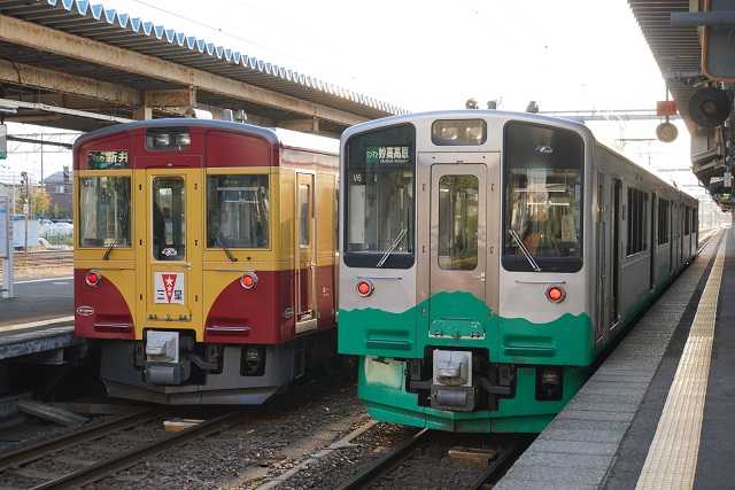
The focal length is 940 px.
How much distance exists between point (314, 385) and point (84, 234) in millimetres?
3206

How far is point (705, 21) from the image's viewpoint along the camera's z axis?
4023 mm

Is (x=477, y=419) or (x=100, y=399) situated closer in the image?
(x=477, y=419)

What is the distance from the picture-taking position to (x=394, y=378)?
7789mm

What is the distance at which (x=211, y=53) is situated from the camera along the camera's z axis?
14094mm

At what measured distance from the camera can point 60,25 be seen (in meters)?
11.7

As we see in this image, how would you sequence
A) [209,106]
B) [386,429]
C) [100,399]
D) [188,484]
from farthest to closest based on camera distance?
1. [209,106]
2. [100,399]
3. [386,429]
4. [188,484]

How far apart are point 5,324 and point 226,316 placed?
11.6ft

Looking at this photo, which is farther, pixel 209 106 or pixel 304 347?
pixel 209 106

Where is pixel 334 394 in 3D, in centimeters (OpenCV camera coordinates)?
(-36, 166, 1047)

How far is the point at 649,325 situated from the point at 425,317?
415 centimetres

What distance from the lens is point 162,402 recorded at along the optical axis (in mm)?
9391

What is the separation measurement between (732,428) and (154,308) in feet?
18.1

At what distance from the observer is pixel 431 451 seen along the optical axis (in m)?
7.80

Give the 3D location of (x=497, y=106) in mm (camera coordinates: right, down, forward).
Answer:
(1140, -1216, 8219)

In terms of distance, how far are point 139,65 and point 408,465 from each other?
838cm

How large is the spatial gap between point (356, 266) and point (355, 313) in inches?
15.3

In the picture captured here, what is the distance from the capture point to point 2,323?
1115cm

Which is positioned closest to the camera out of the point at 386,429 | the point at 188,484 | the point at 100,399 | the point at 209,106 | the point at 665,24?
the point at 188,484

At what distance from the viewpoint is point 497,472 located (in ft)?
23.6

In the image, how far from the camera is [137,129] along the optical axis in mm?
9227

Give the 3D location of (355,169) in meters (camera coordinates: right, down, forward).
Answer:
(-0.10, -0.63, 7.79)

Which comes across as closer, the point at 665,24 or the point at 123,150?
the point at 123,150
